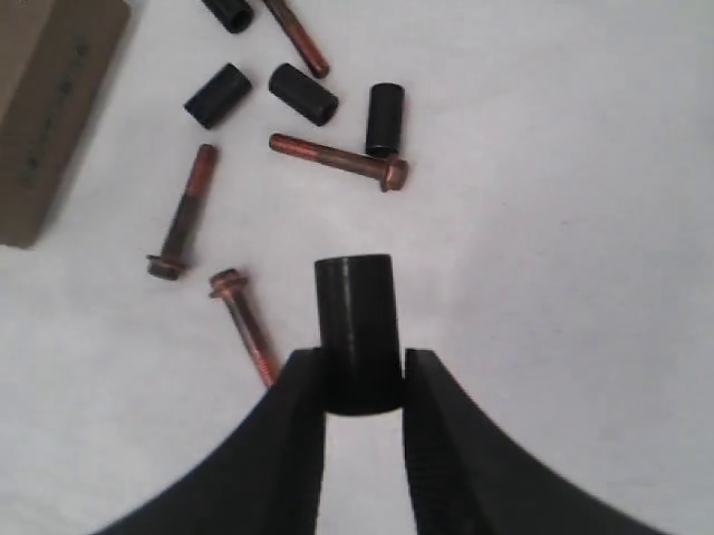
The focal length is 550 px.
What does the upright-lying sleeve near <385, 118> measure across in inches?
I'd estimate 0.7 inches.
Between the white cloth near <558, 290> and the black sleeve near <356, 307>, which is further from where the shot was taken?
The farther one is the white cloth.
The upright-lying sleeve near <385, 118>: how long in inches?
Roughly 1.5 inches.
